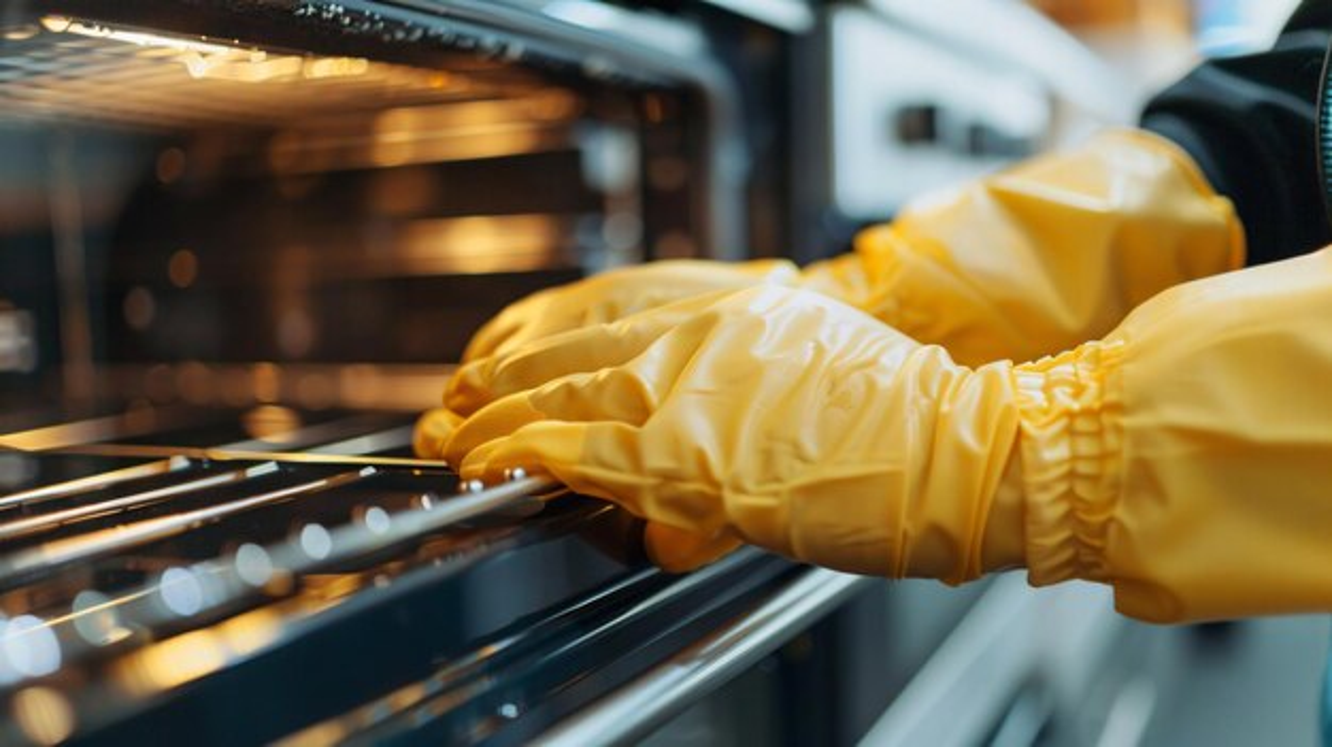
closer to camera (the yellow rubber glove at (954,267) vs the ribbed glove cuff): the ribbed glove cuff
